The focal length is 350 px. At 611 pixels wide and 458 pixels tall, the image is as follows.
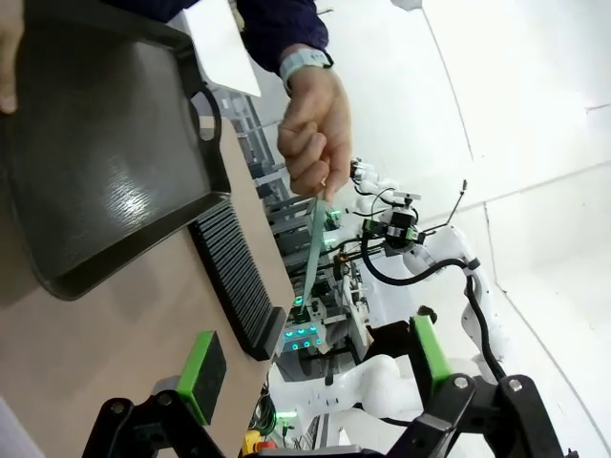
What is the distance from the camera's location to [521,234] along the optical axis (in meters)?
4.22

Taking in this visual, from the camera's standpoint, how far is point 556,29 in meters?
3.13

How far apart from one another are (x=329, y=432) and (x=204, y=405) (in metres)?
1.39

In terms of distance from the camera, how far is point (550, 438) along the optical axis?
6.4 centimetres

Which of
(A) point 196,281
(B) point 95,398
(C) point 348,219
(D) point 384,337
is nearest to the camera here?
(B) point 95,398

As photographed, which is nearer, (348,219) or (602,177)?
(348,219)

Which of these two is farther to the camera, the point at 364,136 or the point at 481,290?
the point at 364,136

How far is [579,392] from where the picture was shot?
2.37 metres

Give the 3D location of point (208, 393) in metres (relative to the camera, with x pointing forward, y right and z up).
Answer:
(0.113, -0.035, -0.058)

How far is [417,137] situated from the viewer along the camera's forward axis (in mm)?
4038

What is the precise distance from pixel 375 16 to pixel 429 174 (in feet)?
6.91

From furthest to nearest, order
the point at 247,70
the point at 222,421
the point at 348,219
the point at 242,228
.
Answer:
1. the point at 348,219
2. the point at 247,70
3. the point at 242,228
4. the point at 222,421

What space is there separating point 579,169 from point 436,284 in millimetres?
2753

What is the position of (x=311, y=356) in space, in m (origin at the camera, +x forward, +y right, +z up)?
(3.668, 0.064, -1.356)

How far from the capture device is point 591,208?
3903 millimetres

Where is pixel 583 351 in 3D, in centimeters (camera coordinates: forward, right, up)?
(275.5, 305.5, -129.4)

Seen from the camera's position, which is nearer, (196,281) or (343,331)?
(196,281)

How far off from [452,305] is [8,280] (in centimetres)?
472.5

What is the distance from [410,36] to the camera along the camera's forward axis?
361.0cm

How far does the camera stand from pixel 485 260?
442.9 cm

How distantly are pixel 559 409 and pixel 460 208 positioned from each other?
280.1cm

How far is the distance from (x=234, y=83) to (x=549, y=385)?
12.288 feet

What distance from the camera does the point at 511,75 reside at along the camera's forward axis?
3.53m
